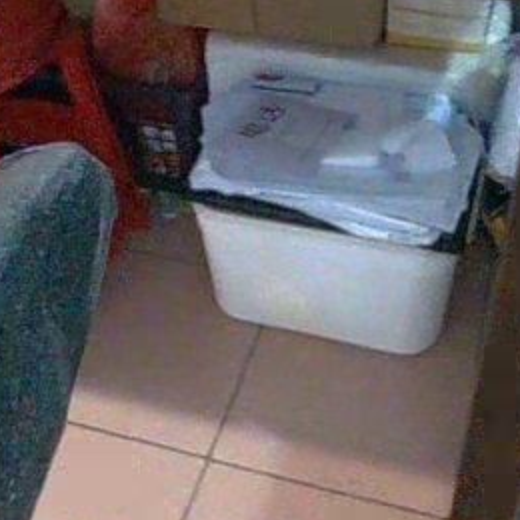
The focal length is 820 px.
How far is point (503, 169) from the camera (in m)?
0.928
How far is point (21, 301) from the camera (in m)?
0.073
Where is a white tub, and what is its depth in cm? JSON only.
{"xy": [349, 289], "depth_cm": 94.6}
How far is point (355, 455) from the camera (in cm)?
90.9
